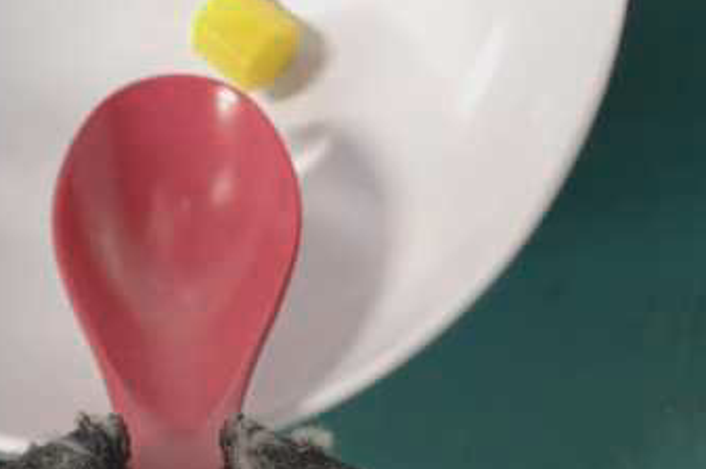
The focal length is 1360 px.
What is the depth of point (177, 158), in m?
0.21
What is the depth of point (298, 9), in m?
0.25
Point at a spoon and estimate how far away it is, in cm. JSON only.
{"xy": [177, 254], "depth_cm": 19.9}
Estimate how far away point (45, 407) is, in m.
0.21
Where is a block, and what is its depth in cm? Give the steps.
Position in the image: (248, 34)
Edge pixels: (206, 2), (283, 66)
Span in pixels = √((283 - 206)² + (66 - 2)²) = 100 px
Physical span ≈ 1.8 cm
Depth = focal length · physical span / span in pixels = 1360 · 1.8 / 100 = 24.5 cm
